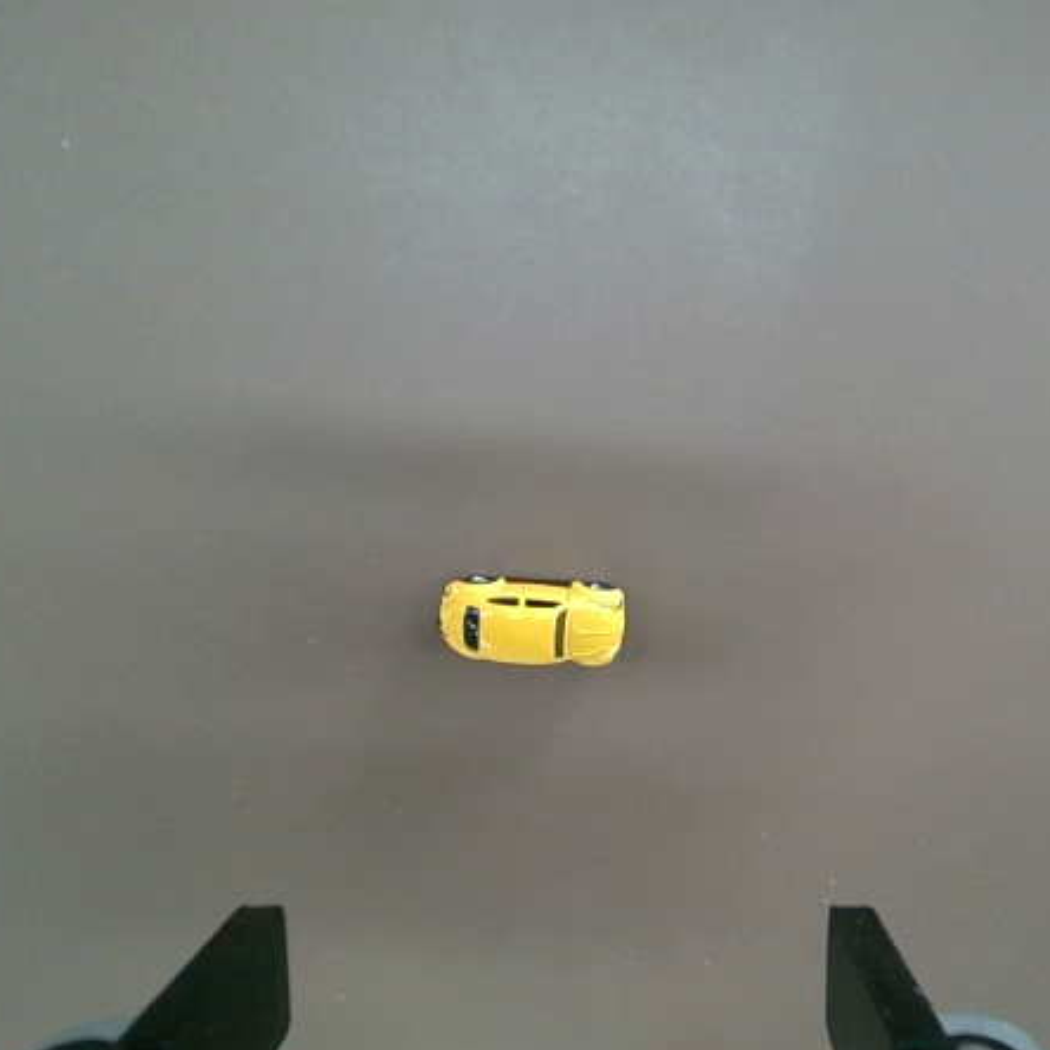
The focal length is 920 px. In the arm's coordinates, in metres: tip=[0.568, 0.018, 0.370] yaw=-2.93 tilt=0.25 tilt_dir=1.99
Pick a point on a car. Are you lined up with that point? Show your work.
Car: pixel (533, 623)
Spot straight below the gripper: (563, 468)
Gap right in the picture ≈ -0.020 m
Gap up in the picture ≈ -0.079 m
Picture right, in the arm's axes = (cos(yaw), sin(yaw)) = (cos(-2.93), sin(-2.93)) = (-0.978, -0.210)
Picture up, in the arm's axes = (-sin(yaw), cos(yaw)) = (0.210, -0.978)
Move = gap right · picture right + gap up · picture up = -0.020 · (-0.978, -0.210) + (-0.079) · (0.210, -0.978) = (0.003, 0.081) m
Target = tip + move = (0.568, 0.018) + (0.003, 0.081) = (0.571, 0.099) m
Length of the move = √(0.003² + 0.081²) = 0.081 m
Lined up (within 0.02 m)? 0.081 ≥ 0.02, so no
